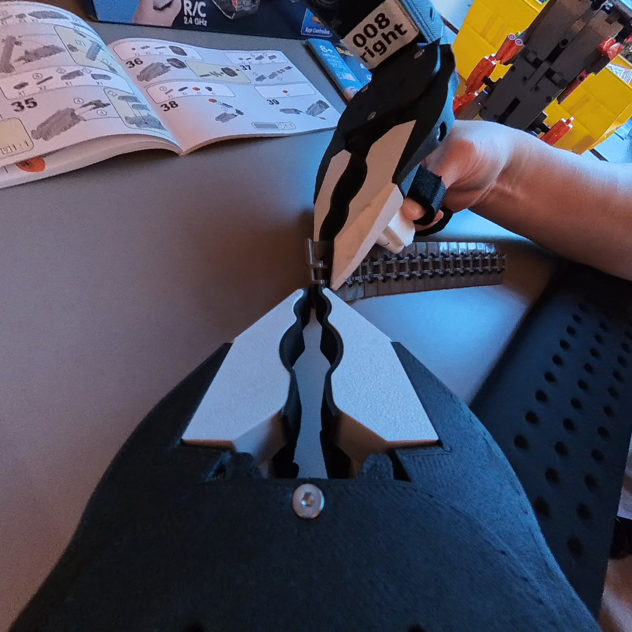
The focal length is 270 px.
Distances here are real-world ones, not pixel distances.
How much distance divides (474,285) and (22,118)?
1.076 feet

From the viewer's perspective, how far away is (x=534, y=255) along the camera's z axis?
295mm

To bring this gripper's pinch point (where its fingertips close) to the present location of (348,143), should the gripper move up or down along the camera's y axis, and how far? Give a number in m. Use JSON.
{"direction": "up", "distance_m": 0.105}

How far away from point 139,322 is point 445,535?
0.505ft

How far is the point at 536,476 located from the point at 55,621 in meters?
0.21

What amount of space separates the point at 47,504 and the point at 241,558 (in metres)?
0.12

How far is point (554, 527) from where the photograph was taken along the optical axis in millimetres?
143

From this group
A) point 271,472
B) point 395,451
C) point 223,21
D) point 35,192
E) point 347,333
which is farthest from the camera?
point 223,21

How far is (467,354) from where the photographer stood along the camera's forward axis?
0.20 metres

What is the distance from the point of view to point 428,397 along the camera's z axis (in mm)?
75

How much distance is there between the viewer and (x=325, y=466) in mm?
140

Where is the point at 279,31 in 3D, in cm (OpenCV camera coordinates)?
(-4.3, -33.5, 31.3)

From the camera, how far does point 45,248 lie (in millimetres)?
141

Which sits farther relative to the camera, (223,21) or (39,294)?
(223,21)

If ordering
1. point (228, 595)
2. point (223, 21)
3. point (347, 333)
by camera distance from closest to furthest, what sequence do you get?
point (228, 595) < point (347, 333) < point (223, 21)

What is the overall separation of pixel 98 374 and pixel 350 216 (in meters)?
0.15

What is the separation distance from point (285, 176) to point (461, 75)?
0.48m

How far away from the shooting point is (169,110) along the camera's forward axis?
204 millimetres

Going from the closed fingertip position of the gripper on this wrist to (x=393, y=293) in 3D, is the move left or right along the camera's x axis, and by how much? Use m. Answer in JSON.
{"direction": "right", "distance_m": 0.055}

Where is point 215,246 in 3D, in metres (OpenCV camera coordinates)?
(-0.066, -0.045, 0.174)

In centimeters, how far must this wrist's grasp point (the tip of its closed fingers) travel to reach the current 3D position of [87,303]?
11.8

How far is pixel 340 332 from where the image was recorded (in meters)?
0.10

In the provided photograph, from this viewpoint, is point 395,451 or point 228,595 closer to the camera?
point 228,595

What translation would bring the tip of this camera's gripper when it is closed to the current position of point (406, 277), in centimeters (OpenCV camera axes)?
(6.5, -1.3, 3.6)

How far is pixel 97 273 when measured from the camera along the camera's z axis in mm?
144

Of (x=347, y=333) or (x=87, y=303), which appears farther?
(x=87, y=303)

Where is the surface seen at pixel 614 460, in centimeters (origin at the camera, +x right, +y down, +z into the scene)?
(19.9, 9.7, 17.6)
